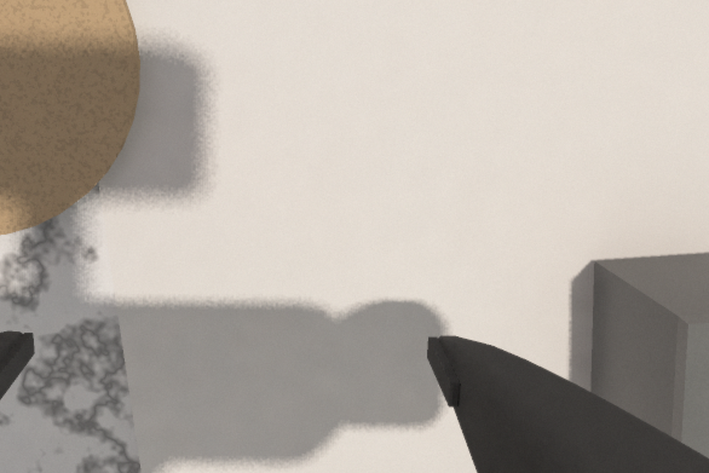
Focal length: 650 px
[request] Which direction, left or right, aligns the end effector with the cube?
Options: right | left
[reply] right
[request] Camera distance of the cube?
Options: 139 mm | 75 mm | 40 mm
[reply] 139 mm
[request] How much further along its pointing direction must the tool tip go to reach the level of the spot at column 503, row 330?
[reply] 32 mm
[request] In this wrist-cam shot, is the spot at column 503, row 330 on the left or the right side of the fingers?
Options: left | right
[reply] right
